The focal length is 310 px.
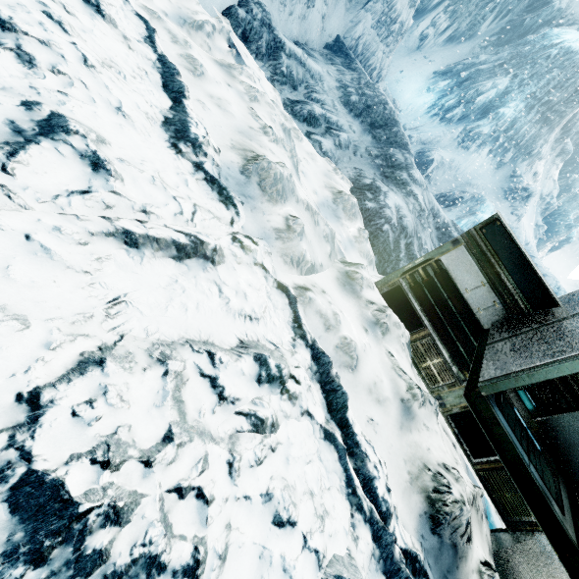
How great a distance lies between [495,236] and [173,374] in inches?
269

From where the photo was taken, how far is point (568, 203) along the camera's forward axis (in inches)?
1501

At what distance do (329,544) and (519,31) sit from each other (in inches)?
1679

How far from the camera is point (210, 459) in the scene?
275 centimetres

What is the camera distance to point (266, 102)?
29.5 ft

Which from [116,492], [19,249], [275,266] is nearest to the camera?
[116,492]

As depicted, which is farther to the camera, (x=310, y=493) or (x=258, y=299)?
(x=258, y=299)

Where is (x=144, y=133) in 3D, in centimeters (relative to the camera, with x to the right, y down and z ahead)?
(-216, -233, 463)

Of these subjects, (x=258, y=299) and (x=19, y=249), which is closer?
(x=19, y=249)

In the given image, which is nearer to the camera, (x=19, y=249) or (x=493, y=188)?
(x=19, y=249)

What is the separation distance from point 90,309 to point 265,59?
13.8 m

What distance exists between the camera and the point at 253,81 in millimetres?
9388

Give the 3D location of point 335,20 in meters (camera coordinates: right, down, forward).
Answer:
(2.72, -16.02, 18.10)

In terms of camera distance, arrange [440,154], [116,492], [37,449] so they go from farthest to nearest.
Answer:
1. [440,154]
2. [116,492]
3. [37,449]

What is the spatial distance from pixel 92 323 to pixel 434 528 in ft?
19.8

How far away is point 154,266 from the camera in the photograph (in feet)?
11.7

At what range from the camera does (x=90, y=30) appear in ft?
15.2

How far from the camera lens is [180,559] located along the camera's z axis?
2.19 meters

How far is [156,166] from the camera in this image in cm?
440

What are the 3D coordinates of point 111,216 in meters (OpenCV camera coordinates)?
(-1.93, -0.80, 3.40)

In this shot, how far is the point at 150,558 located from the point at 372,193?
41.0 ft

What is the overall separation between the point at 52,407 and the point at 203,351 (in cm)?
145

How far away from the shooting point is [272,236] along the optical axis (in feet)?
20.0
